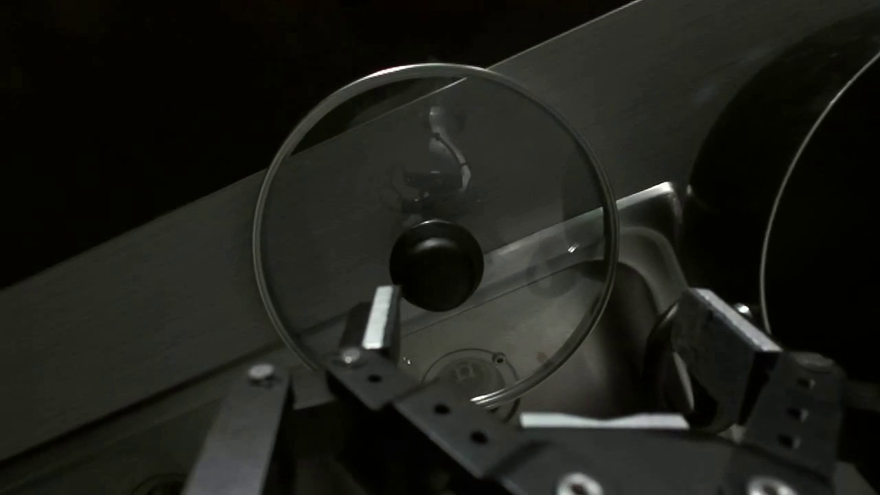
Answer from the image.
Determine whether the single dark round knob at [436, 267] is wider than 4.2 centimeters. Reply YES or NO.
YES
